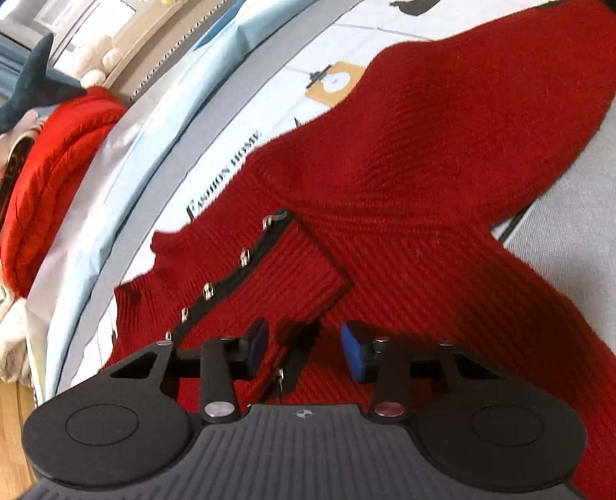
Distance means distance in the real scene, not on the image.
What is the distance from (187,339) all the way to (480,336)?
0.20 m

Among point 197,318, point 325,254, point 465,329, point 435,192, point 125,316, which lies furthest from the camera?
point 125,316

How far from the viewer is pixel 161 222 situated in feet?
1.11

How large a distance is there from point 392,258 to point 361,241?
0.87 inches

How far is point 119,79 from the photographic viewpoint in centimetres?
70.7

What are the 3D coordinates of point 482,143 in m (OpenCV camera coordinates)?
(0.106, -0.070, 0.140)

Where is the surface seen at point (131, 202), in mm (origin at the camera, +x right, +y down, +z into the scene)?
(-291, -95, 415)

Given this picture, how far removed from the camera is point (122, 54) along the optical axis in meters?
0.68

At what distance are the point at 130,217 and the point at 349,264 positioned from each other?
40.5 centimetres

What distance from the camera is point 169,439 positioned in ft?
0.15

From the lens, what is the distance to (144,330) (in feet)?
0.86

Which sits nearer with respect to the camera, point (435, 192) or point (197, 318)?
point (435, 192)

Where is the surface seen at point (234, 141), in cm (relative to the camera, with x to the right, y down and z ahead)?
(-7.9, -13.2, 30.0)

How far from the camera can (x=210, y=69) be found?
0.37m

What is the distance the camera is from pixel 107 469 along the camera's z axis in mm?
32

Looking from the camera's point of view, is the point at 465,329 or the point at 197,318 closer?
the point at 465,329

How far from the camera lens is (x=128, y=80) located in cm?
72.8

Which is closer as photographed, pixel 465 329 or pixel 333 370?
pixel 465 329

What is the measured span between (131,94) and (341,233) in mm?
1045

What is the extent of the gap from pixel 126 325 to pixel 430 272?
1.008ft

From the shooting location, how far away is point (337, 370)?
0.512 ft

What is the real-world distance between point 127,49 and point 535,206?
3.950 ft

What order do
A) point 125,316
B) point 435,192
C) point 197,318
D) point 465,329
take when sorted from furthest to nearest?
point 125,316 → point 197,318 → point 435,192 → point 465,329
